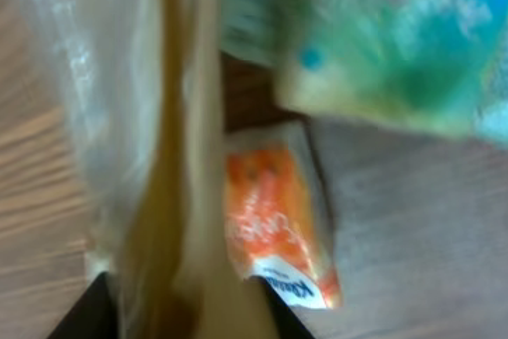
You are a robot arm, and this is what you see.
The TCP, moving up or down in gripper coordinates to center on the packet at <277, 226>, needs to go 3 cm down.
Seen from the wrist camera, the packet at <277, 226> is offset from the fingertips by 3 cm to the right.
